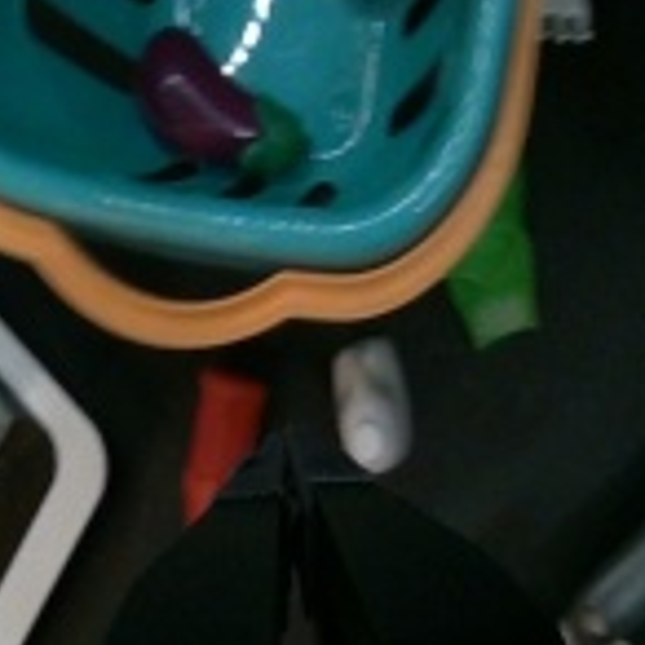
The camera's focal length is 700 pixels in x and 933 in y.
The distance from the camera to the spot at pixel x=492, y=611 is 80 mm.
The spot at pixel x=170, y=112 lies at roughly 291 mm from the camera.
The 3D distance between the spot at pixel x=46, y=611 and the spot at pixel x=196, y=399 comes to 111 mm.
As for the spot at pixel x=196, y=399 and the spot at pixel x=373, y=302, the farther away is the spot at pixel x=196, y=399.
The segment joining the spot at pixel x=492, y=611 and the spot at pixel x=2, y=368 has a length of 262 mm.
